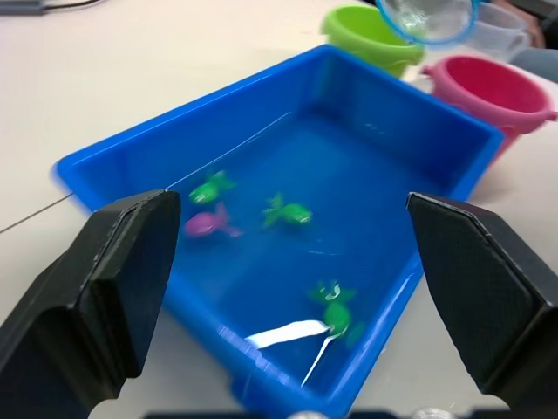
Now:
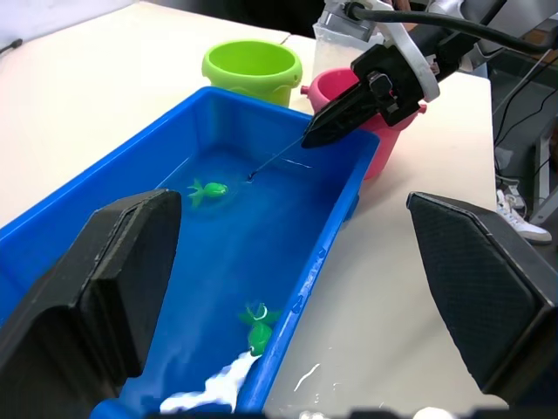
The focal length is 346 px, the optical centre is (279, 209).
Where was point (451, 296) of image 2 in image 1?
on the gripper
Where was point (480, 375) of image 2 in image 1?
on the gripper
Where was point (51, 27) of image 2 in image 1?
out of view
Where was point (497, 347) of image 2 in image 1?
on the gripper
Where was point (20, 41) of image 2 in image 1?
out of view
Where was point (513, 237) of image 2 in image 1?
on the gripper
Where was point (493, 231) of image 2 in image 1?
on the gripper
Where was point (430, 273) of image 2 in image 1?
on the gripper
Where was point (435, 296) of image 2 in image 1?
on the gripper
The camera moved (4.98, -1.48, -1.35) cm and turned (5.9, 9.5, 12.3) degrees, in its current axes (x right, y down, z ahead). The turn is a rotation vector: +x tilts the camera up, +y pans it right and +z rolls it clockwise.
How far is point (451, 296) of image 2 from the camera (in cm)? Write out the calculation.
In image 1: it moves with the camera, so can't triangulate
Depth ≈ 7.9 cm
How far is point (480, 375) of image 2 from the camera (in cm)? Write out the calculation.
In image 1: it moves with the camera, so can't triangulate
Depth ≈ 7.0 cm
